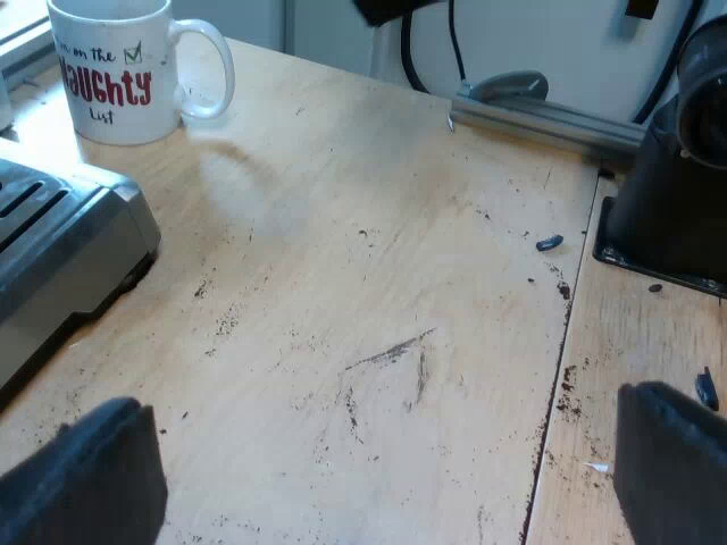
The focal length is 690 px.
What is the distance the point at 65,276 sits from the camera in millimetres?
348

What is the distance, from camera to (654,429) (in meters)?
0.103

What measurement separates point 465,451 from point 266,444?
100 millimetres

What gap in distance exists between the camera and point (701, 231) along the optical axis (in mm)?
444

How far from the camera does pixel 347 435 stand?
0.350 m

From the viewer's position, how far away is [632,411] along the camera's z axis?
111 millimetres

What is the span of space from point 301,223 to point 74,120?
0.194 meters

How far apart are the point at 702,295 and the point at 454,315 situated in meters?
0.176

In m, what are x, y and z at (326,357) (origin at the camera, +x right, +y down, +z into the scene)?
(-0.026, 0.038, 0.386)

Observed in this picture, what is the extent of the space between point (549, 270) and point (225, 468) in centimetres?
25.4

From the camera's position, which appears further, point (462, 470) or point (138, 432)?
point (462, 470)

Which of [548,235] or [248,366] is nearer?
[248,366]

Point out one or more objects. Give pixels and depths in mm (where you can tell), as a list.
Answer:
- metal rail [545,112]: 584 mm
- white wall [545,33]

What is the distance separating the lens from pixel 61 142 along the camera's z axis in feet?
1.663

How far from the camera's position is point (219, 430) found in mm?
342

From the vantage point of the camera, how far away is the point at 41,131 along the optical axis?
51.4 cm

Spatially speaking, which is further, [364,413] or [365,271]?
[365,271]

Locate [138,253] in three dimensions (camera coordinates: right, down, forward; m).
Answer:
(-0.136, -0.021, 0.400)
